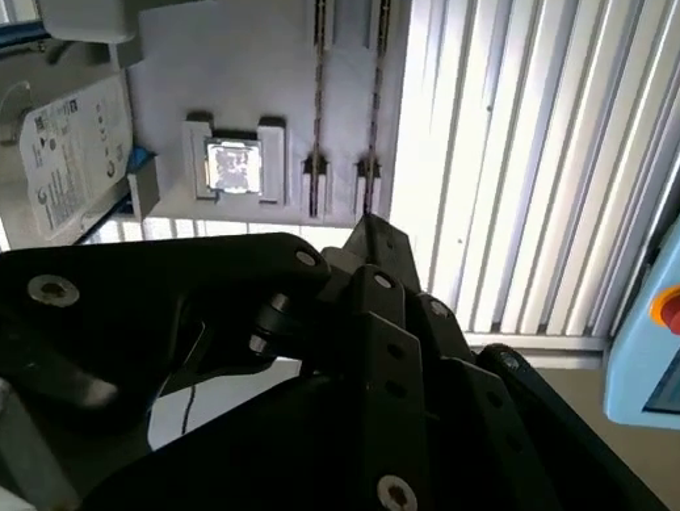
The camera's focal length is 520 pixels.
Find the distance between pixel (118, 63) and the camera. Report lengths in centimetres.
28.9 centimetres.
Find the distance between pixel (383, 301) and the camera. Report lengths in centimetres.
11.1 centimetres.
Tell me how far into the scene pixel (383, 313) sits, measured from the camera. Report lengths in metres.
0.106 metres.
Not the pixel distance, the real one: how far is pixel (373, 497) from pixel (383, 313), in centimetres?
4.9 centimetres.
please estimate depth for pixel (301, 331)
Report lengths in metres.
0.109 metres.
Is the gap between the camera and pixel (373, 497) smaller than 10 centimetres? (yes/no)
Yes.
